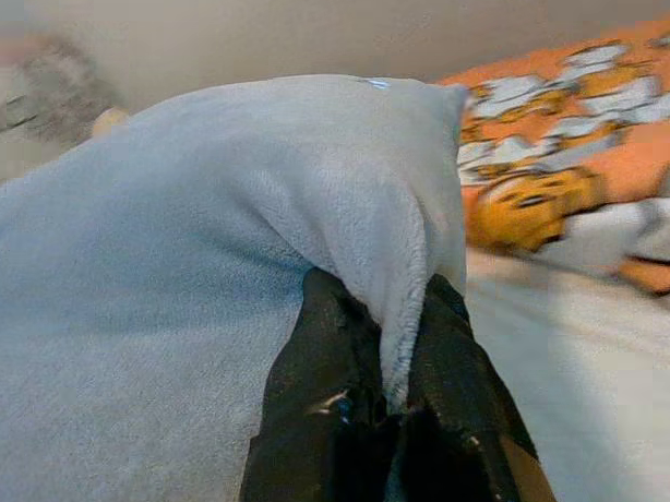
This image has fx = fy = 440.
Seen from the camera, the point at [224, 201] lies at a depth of 11 centimeters.
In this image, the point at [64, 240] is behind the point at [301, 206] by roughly 3 centimeters.
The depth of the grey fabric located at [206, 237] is 11 centimeters.
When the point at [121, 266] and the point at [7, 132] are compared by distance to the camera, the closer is the point at [121, 266].
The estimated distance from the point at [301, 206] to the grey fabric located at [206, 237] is 3 centimeters.
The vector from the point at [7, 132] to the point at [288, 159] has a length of 122 centimeters.
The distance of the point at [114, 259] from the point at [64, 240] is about 2 centimeters.
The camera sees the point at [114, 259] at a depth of 12 centimeters.
